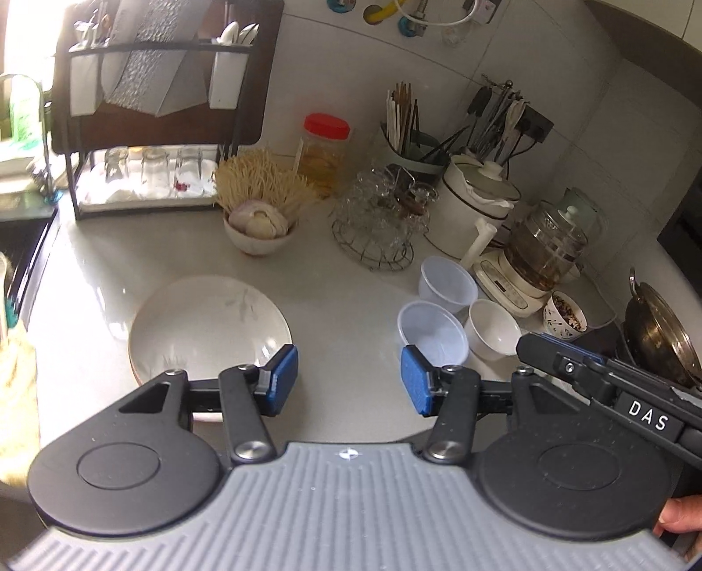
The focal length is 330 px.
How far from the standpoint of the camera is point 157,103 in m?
0.38

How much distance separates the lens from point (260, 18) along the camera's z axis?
1.359 feet

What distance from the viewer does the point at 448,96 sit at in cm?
69.5

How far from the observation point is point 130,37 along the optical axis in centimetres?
27.2

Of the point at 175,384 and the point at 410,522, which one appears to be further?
the point at 175,384

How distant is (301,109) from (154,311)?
491 millimetres

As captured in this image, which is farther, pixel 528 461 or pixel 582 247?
pixel 582 247

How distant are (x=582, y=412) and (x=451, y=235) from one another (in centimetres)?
64.5

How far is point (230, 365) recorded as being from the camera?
0.37 meters

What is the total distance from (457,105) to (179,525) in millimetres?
883

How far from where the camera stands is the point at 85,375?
0.28 m

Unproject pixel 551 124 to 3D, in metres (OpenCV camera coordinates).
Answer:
(0.659, -0.498, 0.852)

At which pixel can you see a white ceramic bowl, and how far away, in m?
(494, 330), 0.565 m

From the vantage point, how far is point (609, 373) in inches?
6.51

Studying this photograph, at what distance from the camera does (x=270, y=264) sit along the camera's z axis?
515 millimetres

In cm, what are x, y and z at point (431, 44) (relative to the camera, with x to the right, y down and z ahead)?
(17.7, -51.1, 57.8)

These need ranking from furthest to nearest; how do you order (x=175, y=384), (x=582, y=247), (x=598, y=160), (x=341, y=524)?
1. (x=598, y=160)
2. (x=582, y=247)
3. (x=175, y=384)
4. (x=341, y=524)

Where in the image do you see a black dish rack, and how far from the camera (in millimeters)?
(149, 132), 450 millimeters

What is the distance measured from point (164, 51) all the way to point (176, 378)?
17.84 inches

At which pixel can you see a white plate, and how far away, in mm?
(206,325), 385 mm

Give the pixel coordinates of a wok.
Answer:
[658,334]
